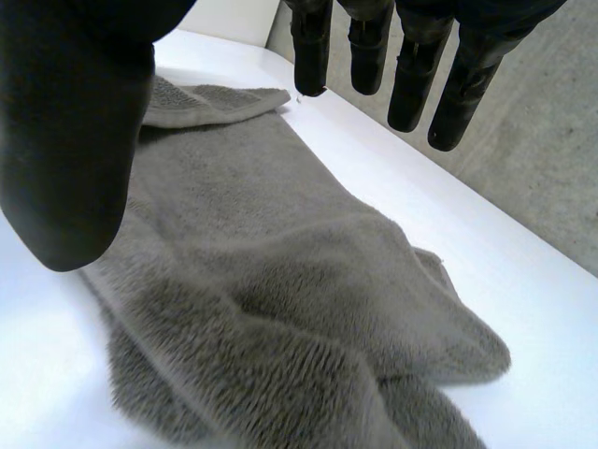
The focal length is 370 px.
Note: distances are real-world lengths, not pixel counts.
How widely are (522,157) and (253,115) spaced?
1.428 feet

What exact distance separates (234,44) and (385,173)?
51.0 centimetres

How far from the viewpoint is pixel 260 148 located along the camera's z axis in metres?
0.430

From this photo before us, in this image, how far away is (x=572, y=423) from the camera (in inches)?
11.08

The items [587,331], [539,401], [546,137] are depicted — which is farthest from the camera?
[546,137]

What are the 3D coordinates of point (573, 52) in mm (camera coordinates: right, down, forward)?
(399, -242, 524)

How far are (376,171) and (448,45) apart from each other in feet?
0.977

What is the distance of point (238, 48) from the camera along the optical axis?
0.801 metres

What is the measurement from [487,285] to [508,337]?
0.228 ft

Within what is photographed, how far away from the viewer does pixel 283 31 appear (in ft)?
2.894

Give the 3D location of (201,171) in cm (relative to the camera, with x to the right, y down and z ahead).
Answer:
(-8.9, -4.7, 34.8)

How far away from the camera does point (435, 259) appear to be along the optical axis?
0.386 metres

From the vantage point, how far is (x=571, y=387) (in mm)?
314

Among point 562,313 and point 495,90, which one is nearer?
point 562,313

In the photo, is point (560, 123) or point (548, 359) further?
point (560, 123)

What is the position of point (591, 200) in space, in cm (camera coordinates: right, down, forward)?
(43.7, -3.1, 53.8)

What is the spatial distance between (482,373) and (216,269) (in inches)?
8.43

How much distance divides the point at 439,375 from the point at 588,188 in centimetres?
46.3

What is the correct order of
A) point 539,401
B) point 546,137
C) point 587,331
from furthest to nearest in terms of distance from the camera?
point 546,137 > point 587,331 > point 539,401

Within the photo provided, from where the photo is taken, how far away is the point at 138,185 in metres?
0.300

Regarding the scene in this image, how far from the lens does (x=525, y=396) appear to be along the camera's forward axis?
28.7 centimetres

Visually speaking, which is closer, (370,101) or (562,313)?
(562,313)

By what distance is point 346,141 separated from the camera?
1.912 ft
